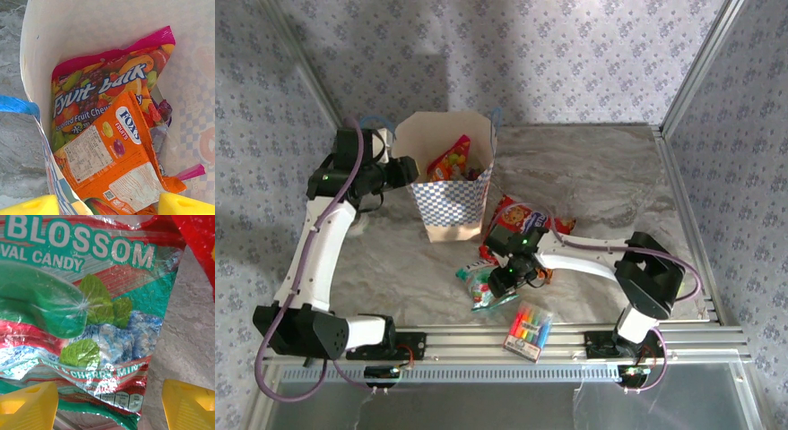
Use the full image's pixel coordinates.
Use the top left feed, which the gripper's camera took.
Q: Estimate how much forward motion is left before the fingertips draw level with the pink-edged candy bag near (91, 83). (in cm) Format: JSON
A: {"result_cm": 21.6}
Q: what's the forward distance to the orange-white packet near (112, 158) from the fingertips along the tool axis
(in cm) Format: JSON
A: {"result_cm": 12.3}
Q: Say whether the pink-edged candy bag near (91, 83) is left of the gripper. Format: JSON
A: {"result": true}
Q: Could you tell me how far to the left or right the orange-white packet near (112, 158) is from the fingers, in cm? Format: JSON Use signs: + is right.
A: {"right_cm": 0.6}
